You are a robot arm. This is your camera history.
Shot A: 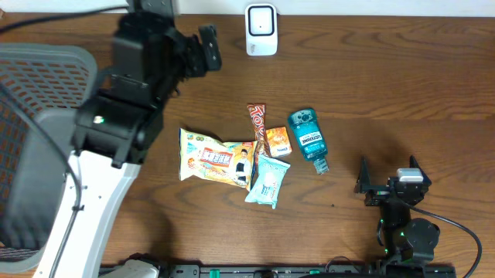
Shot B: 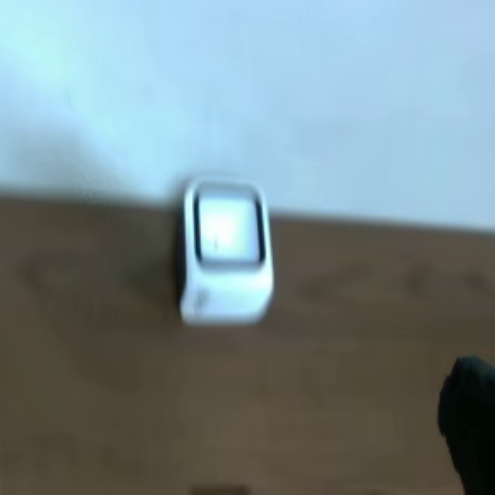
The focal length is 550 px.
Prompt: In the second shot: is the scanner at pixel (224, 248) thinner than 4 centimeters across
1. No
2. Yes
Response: 1

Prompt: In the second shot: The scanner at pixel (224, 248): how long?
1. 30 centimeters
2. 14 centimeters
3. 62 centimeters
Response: 2

